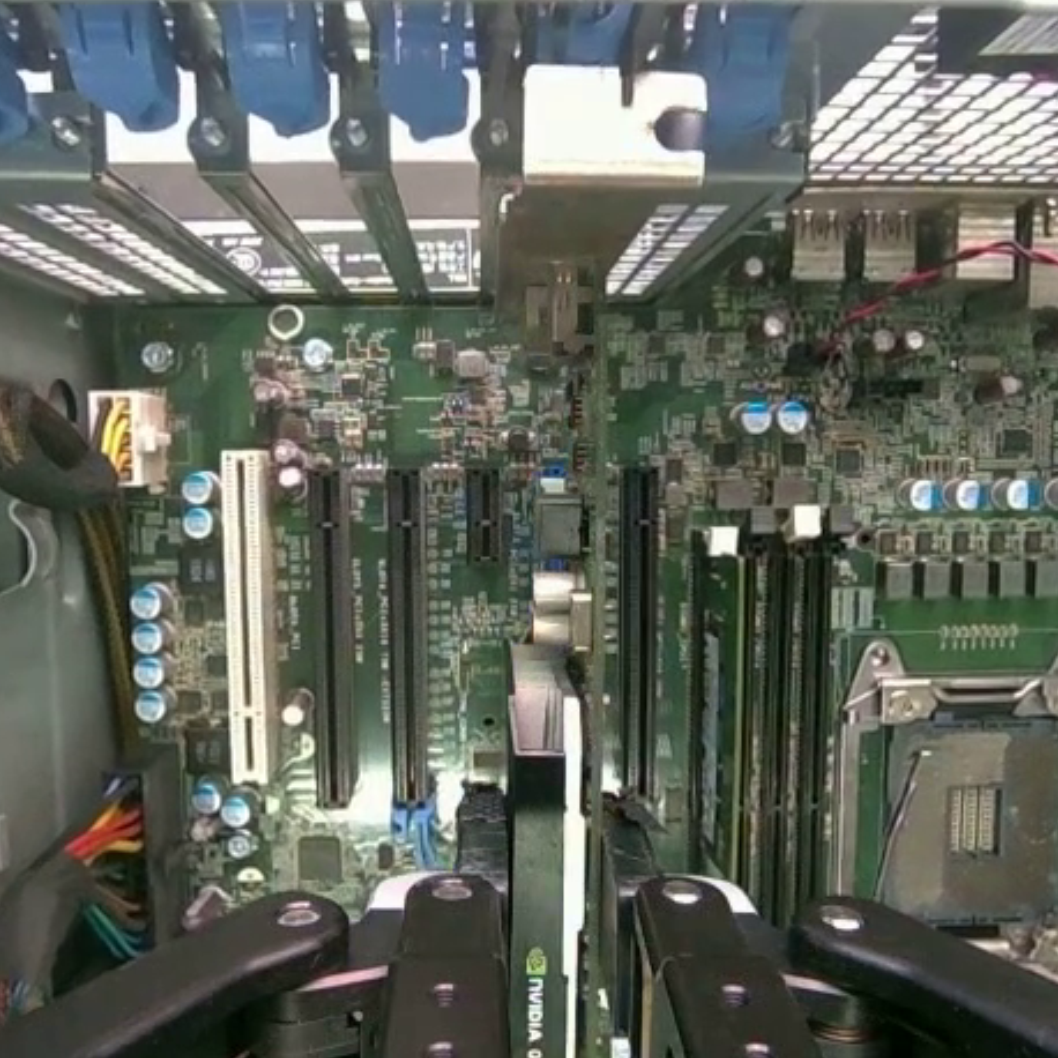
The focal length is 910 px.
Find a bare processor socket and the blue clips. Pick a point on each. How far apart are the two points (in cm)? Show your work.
Bare processor socket: at (969, 802), depth ≈ 25.3 cm
Blue clips: at (276, 54), depth ≈ 11.5 cm
Offset in the image plane ≈ 20.9 cm
Depth offset = 25.3 - 11.5 = 13.8 cm
Distance = sqrt(offset in the image plane^2 + depth offset^2) = sqrt(20.9^2 + 13.8^2) = 25.0 cm
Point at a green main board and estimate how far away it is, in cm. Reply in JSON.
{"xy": [463, 414], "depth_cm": 24.2}
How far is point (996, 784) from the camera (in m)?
0.252
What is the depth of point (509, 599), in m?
0.246
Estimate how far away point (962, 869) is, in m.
0.254
